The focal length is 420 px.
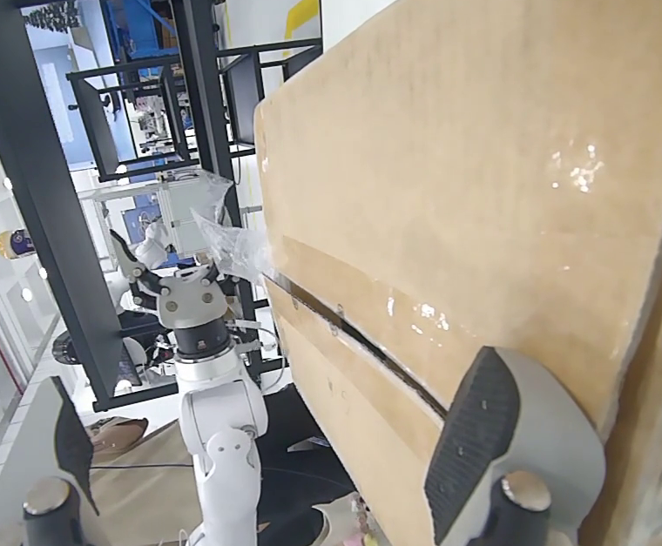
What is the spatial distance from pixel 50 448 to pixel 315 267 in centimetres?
16.0

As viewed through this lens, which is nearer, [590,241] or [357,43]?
[590,241]

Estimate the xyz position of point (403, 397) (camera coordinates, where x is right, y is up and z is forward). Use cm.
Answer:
(2.7, -4.9, 15.9)

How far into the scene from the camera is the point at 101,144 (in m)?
1.513

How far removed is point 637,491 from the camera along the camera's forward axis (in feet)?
0.277

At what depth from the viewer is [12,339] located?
14.746 ft

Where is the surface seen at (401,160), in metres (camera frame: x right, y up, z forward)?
(0.020, 0.032, 0.132)

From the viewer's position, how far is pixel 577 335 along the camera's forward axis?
0.082m

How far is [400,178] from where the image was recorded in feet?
0.442

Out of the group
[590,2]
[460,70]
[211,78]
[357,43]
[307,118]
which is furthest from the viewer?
[211,78]

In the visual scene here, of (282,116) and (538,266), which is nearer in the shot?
(538,266)

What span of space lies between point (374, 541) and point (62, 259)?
1.245m

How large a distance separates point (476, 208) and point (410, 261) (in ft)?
0.120

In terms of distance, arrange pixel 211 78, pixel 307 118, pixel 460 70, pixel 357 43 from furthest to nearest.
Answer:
1. pixel 211 78
2. pixel 307 118
3. pixel 357 43
4. pixel 460 70

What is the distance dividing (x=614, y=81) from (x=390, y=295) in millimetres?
94

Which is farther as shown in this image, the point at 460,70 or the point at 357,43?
the point at 357,43

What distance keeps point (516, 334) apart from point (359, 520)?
144.6 cm

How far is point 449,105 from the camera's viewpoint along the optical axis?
0.108 m

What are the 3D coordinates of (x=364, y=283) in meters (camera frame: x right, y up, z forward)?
(0.013, -0.006, 0.174)

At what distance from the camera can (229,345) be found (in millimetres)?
461

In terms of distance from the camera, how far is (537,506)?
67mm

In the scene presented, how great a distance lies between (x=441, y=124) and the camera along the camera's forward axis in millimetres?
112

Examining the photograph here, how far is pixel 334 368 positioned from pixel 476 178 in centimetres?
15.3
